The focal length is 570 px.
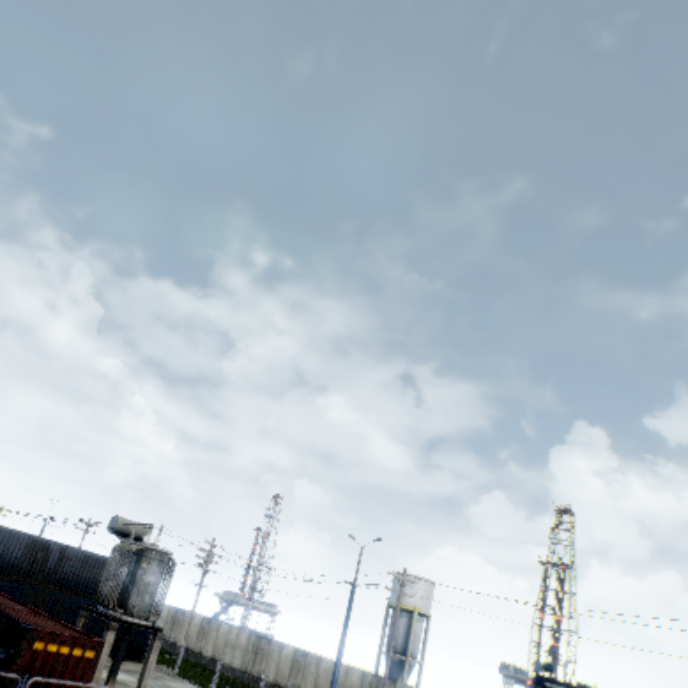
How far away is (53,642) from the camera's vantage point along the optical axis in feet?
50.6

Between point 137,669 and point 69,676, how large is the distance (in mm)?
19203

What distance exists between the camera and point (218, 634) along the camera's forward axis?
141 feet

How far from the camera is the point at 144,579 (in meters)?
19.8

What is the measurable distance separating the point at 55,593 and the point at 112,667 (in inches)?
623

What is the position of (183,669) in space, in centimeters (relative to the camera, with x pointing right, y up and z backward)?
(-1180, -2402, -3737)

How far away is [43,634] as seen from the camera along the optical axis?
15.2 m

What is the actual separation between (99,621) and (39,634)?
20.6 metres

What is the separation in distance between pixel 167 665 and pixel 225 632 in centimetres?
673

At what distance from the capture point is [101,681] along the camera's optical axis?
25.0 metres

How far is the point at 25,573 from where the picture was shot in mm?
31684

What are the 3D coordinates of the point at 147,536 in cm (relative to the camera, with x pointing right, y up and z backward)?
(-839, -835, -2223)

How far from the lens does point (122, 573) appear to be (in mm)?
20039

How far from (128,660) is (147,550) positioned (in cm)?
1925

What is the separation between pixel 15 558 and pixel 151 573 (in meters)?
17.6

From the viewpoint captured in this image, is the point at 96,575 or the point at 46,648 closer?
the point at 46,648

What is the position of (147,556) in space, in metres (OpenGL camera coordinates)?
(-7.79, -8.52, -20.56)

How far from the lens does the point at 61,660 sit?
1549 centimetres

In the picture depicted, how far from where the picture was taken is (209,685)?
3489 cm
